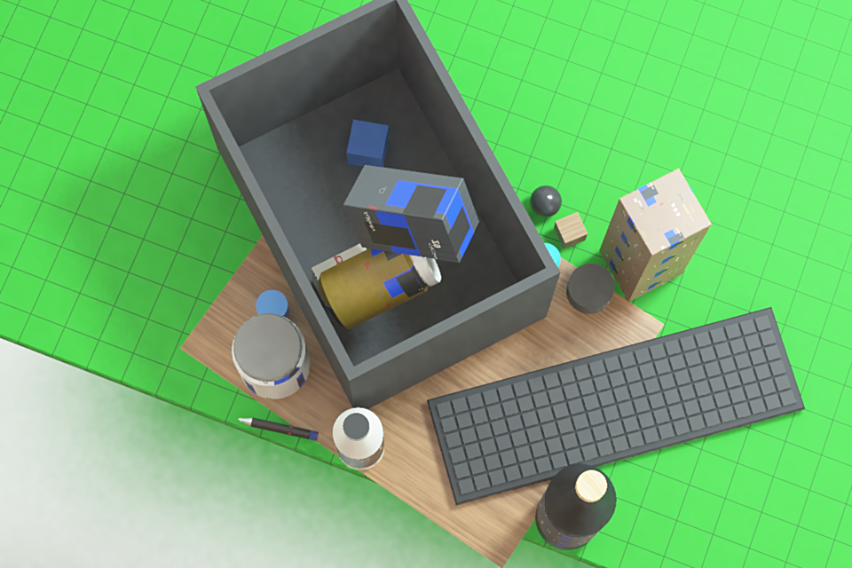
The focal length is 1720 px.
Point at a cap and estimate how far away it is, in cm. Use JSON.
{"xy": [590, 288], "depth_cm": 207.6}
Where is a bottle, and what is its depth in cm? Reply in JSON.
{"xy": [358, 438], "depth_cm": 190.8}
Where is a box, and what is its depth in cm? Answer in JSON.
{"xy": [412, 213], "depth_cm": 185.0}
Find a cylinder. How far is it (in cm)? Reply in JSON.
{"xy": [272, 303], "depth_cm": 206.8}
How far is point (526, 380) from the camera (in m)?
2.065
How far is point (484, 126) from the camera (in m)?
2.158
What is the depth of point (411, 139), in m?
2.149
